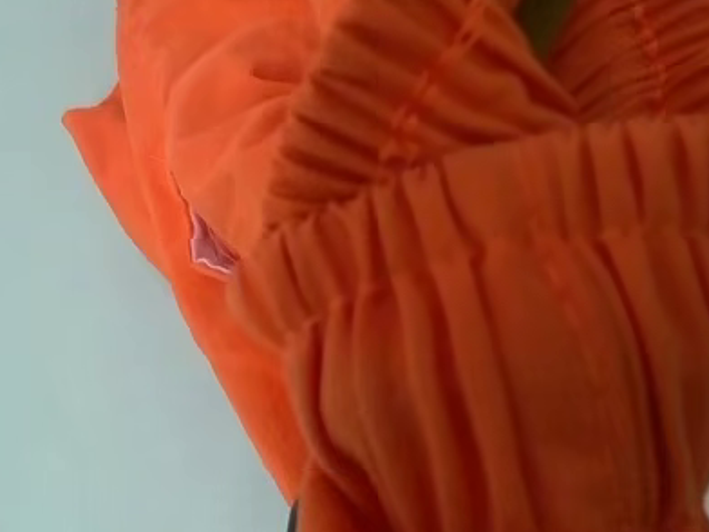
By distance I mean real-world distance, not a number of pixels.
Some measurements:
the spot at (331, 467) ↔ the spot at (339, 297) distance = 18 millimetres
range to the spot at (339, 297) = 76 millimetres
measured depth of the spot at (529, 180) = 74 millimetres
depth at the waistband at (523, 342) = 70 millimetres
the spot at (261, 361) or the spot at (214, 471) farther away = the spot at (214, 471)
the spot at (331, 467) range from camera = 73 millimetres
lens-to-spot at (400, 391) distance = 70 millimetres
